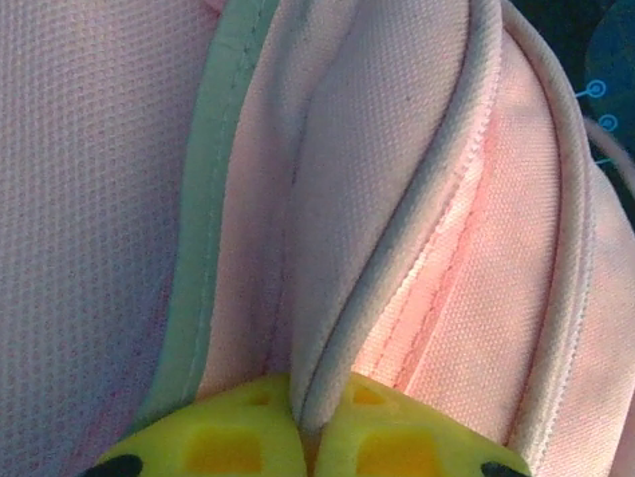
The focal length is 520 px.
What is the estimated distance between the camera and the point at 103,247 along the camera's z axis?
0.315ft

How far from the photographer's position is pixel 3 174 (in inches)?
3.77

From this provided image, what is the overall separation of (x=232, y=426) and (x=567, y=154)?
84 millimetres

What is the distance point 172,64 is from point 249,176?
0.030 metres

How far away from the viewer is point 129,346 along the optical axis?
0.312 feet

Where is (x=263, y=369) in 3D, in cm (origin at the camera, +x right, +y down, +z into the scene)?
(-0.9, 2.2, 9.0)

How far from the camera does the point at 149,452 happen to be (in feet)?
0.214

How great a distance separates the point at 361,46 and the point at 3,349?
82 mm

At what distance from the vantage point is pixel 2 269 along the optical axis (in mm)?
93

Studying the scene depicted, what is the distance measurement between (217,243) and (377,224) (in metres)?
0.028

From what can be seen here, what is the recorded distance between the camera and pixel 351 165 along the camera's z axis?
0.079 m

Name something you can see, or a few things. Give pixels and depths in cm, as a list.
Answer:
- backpack [35,157]: 9.6 cm

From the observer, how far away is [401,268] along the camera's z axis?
0.075m

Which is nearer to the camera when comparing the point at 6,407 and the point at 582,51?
the point at 6,407

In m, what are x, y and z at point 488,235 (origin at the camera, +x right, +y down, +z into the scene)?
(0.032, -0.001, 0.099)

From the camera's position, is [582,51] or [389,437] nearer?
[389,437]

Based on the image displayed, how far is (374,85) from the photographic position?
8.1 centimetres

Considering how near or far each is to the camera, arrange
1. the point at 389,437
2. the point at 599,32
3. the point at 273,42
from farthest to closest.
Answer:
1. the point at 599,32
2. the point at 273,42
3. the point at 389,437
